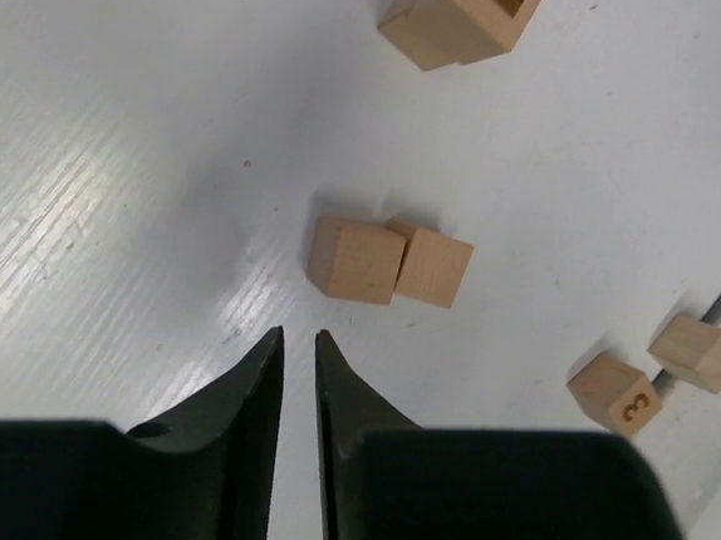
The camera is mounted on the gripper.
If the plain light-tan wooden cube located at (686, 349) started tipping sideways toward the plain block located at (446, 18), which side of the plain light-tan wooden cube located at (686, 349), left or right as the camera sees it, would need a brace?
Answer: left
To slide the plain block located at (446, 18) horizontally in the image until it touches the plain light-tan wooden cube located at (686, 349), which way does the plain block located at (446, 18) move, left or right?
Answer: right
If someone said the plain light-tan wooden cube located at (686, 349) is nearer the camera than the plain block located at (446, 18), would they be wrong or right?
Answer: wrong
